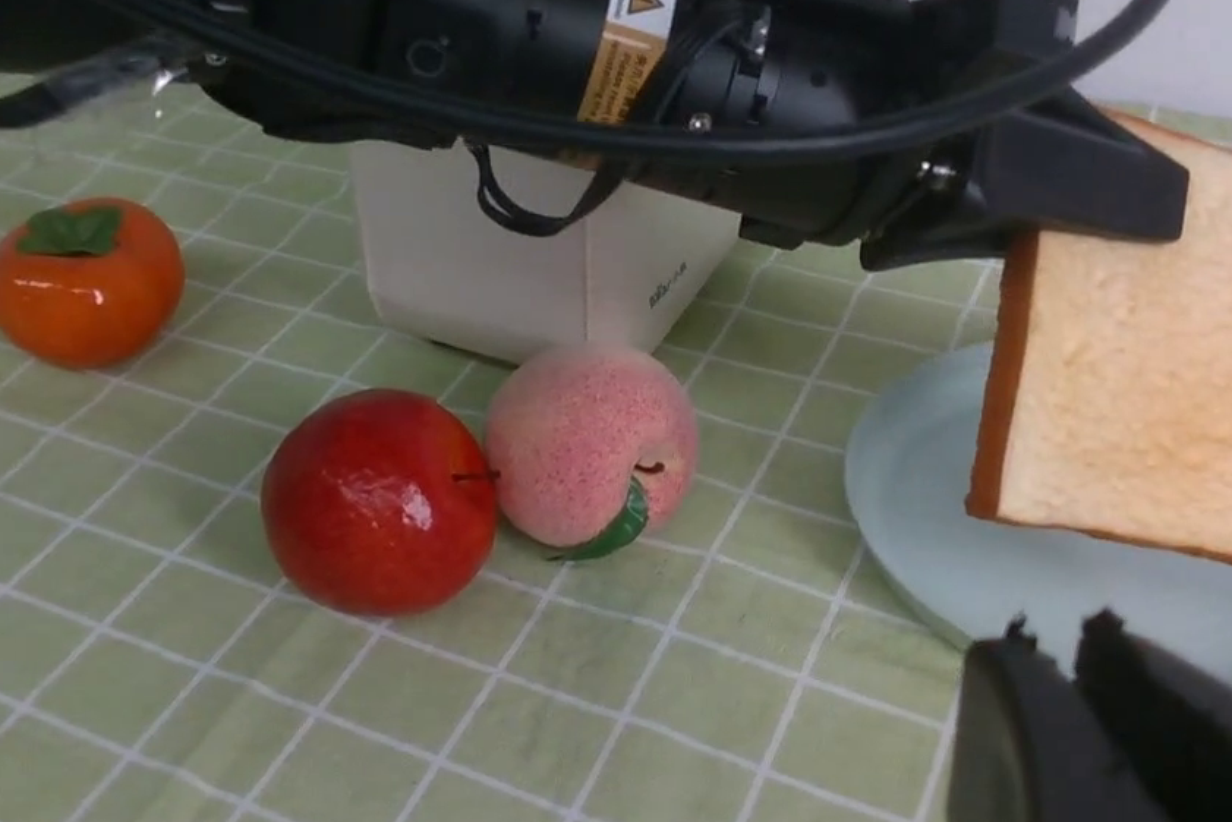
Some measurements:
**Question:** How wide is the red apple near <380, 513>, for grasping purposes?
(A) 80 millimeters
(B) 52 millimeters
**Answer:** A

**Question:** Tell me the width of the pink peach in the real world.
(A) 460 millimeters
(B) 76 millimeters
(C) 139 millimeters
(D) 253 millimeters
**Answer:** B

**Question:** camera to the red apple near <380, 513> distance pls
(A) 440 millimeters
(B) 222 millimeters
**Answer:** A

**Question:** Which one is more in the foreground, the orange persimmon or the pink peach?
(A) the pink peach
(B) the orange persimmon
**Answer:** A

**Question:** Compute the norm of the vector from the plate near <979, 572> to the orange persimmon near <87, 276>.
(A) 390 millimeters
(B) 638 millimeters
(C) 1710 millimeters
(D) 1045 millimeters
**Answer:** A

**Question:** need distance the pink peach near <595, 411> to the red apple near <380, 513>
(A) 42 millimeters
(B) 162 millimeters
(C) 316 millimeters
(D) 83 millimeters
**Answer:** D

